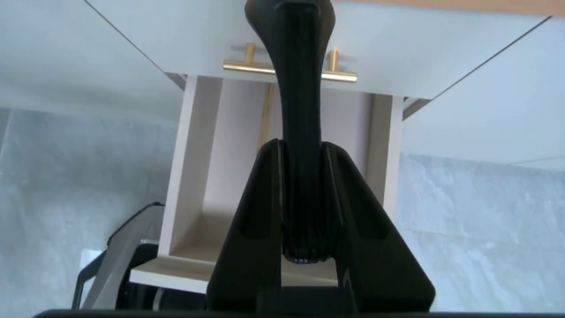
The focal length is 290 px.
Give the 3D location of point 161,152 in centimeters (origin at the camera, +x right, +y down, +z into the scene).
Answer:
(-40.7, -2.3, 98.8)

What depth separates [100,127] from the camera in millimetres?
1016

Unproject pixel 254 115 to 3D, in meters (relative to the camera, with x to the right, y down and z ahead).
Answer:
(-0.055, -0.090, 0.599)

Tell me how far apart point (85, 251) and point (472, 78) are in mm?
1211

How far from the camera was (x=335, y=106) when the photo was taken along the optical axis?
1.936 feet

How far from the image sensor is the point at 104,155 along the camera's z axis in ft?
3.306

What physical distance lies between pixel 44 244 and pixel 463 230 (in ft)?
4.605

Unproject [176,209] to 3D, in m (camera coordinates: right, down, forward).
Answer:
(-0.167, 0.080, 0.460)

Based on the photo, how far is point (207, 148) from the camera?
0.565 m

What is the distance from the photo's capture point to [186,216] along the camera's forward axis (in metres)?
0.506

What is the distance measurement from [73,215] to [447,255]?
1.242m

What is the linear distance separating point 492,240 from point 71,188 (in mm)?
1381

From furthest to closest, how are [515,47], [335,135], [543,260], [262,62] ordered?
[543,260] > [335,135] > [262,62] > [515,47]

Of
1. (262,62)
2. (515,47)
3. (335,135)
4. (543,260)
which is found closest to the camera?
(515,47)

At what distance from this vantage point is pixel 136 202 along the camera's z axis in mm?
987

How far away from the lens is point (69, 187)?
1014 mm

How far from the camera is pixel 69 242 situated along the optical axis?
3.338ft

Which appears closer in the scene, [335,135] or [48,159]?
[335,135]

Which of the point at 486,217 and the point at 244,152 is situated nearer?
the point at 244,152

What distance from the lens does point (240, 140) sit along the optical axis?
597mm

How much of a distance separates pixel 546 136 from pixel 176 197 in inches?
25.10

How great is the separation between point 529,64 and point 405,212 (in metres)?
0.685
